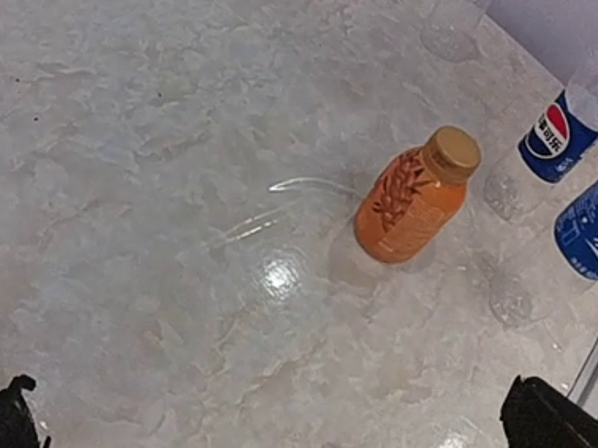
Starting from the centre of the picture, which direction leads away from the golden-brown cap seen at (453, 151), right or left?
a: left b: right

a

Which half of the frame is the better place to drop a tool that must not touch the golden-brown cap seen at (453, 151), left or right?
a: right b: left

b

